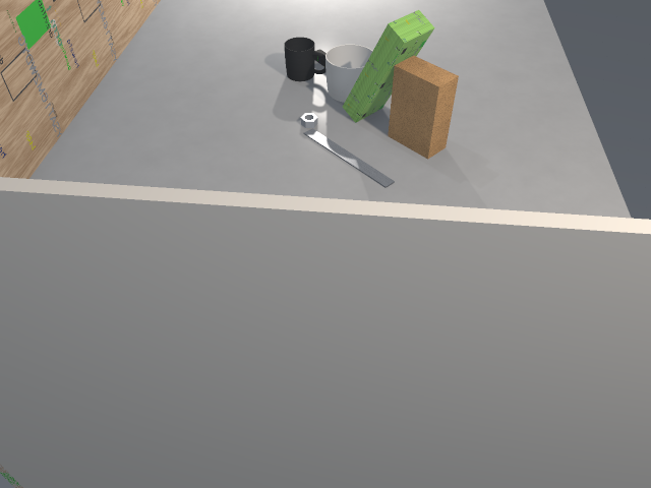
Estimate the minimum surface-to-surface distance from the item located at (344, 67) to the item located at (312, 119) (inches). 3.6
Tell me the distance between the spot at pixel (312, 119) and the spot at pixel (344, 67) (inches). 5.3
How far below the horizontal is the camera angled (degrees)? 46
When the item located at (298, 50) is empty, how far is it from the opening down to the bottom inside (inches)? 2.7
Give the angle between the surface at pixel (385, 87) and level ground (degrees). 63
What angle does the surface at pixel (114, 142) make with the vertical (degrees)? 90
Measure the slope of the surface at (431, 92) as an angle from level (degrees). 90
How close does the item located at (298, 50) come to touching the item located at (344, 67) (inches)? 0.3
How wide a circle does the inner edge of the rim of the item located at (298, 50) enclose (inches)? 2.7
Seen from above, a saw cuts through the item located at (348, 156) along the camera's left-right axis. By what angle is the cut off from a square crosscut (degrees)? 42
